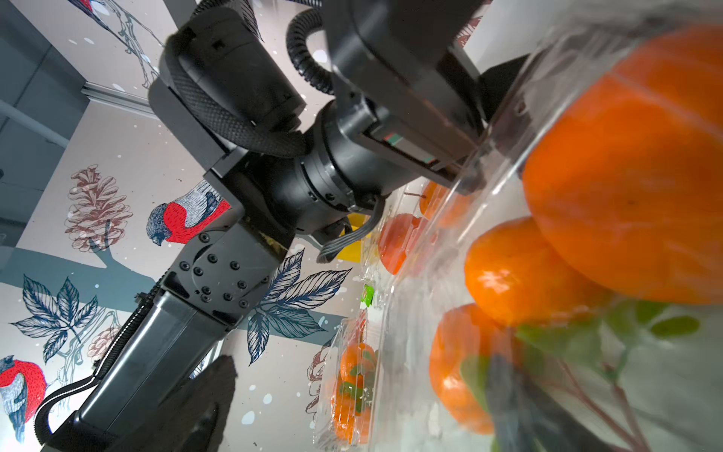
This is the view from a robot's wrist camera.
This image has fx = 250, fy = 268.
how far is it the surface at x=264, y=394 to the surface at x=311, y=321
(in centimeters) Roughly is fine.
22 centimeters.

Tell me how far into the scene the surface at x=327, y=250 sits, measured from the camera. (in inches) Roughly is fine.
7 inches.

